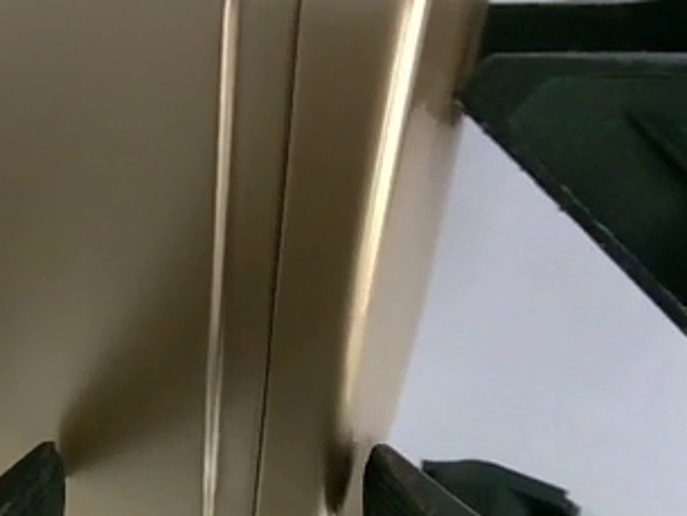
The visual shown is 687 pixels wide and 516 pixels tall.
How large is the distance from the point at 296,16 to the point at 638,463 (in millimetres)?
783

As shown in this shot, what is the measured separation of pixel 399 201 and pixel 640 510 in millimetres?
786

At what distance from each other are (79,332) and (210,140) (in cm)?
4.0

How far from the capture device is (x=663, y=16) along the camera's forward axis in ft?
0.979

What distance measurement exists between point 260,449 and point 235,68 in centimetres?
5.6

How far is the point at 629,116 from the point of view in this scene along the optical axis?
20.2 cm

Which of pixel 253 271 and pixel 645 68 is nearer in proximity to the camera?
pixel 253 271

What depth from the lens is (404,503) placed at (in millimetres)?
113

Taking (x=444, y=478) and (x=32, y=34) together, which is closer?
(x=32, y=34)

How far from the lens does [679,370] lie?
0.764 m

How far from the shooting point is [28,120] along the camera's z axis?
0.109 meters

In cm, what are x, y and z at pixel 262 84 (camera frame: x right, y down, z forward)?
(-0.9, -1.9, 9.7)

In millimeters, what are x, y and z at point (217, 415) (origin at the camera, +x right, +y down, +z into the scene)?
(-18, 23, 124)

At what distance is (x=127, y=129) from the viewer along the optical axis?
0.342 ft

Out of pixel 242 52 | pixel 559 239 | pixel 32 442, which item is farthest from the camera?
pixel 559 239

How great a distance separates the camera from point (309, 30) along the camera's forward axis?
9.5 cm

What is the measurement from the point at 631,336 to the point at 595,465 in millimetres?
131

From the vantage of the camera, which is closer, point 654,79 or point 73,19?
point 73,19

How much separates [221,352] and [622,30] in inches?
8.81

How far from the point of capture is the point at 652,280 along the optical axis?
0.210 m

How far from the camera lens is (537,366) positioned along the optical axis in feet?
2.596

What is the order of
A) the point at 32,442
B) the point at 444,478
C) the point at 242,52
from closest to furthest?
the point at 242,52 < the point at 32,442 < the point at 444,478

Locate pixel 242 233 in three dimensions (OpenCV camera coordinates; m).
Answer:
(-0.012, -0.003, 0.108)
